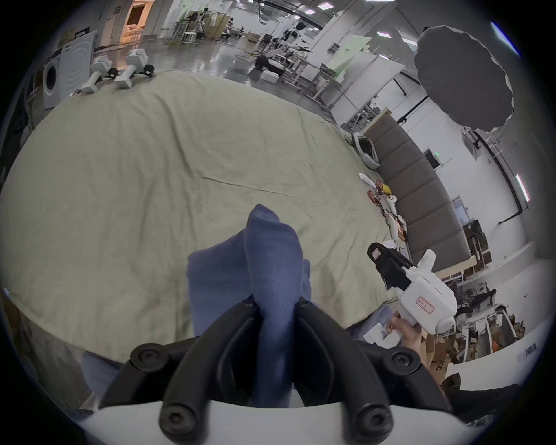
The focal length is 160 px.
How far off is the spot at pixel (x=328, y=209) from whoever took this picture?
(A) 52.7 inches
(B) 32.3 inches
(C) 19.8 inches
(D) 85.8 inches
(C)
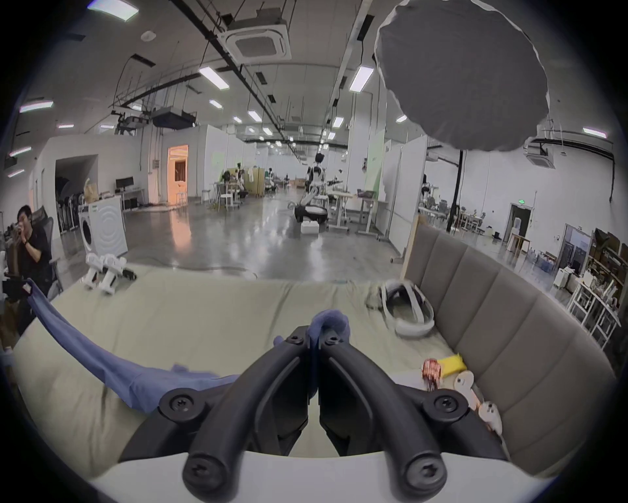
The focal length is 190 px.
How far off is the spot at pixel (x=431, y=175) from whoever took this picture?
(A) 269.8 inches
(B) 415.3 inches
(A)
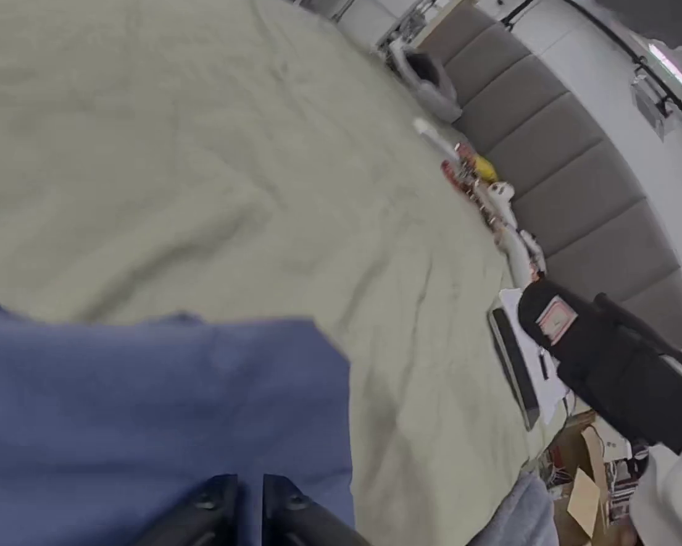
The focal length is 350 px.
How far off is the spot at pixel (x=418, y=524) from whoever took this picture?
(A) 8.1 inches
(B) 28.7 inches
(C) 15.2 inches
(A)
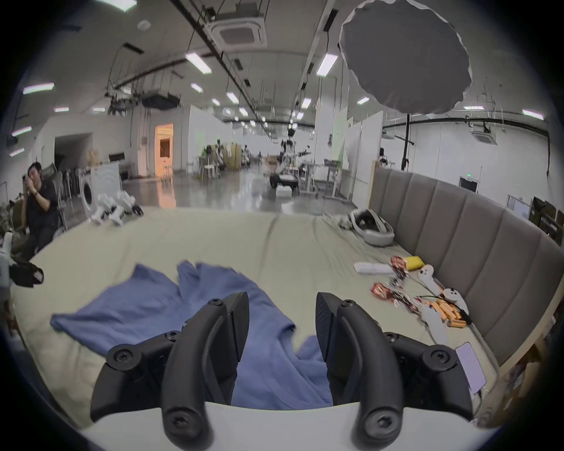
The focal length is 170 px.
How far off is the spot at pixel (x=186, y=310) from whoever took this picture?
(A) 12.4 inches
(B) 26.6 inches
(A)
